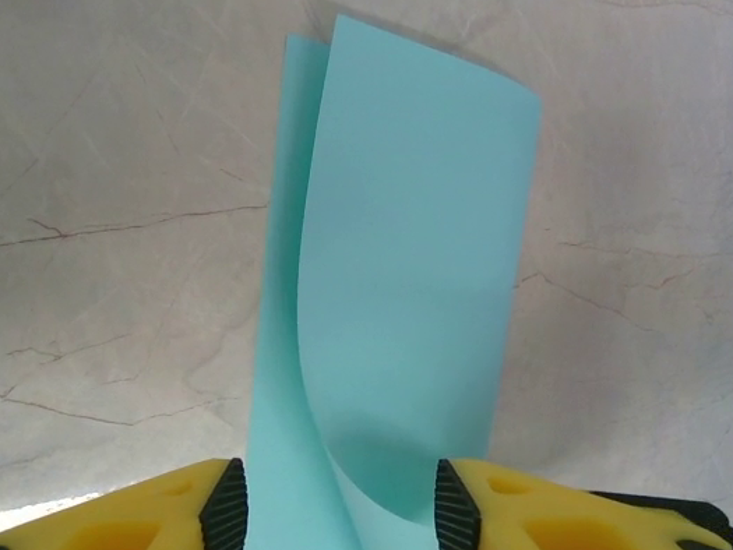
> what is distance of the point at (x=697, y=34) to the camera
approximately 26.5 cm
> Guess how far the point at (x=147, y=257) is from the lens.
approximately 13.6 cm
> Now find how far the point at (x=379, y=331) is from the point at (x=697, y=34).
approximately 21.9 cm
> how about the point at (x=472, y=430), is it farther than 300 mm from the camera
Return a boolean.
false
